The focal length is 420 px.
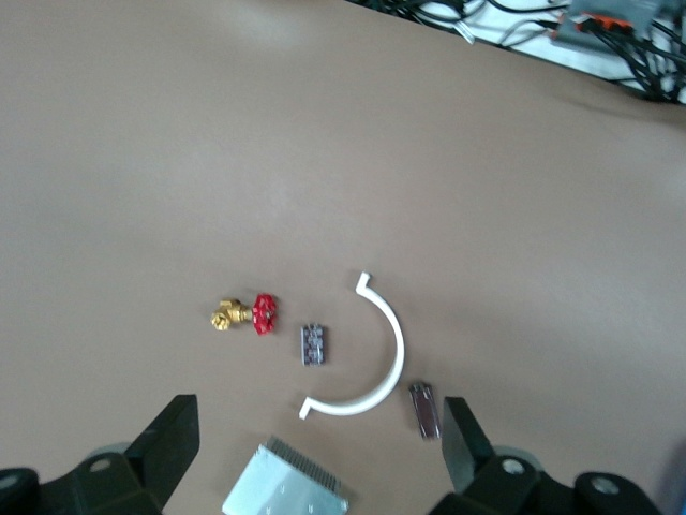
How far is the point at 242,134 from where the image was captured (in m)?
0.54

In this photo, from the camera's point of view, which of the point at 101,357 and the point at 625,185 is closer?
the point at 625,185

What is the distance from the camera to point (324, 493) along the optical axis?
19.89 inches

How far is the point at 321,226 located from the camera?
53.5 centimetres

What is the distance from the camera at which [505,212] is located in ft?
1.70

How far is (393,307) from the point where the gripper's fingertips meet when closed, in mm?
373

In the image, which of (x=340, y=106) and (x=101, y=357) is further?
(x=101, y=357)

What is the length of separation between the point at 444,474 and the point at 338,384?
178mm

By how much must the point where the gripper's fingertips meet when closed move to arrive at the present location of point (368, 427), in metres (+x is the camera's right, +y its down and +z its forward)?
(0.038, 0.152, 0.373)

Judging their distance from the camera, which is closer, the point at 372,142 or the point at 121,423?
the point at 372,142

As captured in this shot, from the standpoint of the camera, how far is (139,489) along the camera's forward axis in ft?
0.29

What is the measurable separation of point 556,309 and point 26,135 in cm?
73.8

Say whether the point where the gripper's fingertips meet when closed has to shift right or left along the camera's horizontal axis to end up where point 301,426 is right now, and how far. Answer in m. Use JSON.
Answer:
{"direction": "left", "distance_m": 0.048}

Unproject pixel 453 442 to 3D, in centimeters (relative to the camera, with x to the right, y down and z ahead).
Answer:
(3.5, 5.8, 13.3)

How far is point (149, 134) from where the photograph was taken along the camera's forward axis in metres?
0.55

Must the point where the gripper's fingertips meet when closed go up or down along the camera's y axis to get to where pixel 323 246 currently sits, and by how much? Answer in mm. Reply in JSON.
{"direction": "up", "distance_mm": 82}

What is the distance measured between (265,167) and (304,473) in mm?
389

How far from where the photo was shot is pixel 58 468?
571mm

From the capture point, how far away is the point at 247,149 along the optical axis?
0.54m

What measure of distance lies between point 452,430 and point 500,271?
417 millimetres

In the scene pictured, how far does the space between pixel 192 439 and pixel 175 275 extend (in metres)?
0.44

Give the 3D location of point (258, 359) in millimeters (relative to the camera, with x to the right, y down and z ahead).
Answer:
(-115, 129, 546)

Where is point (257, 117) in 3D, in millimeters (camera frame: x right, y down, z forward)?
(-115, -187, 537)

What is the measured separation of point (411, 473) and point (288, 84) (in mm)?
527

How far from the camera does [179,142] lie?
21.50 inches
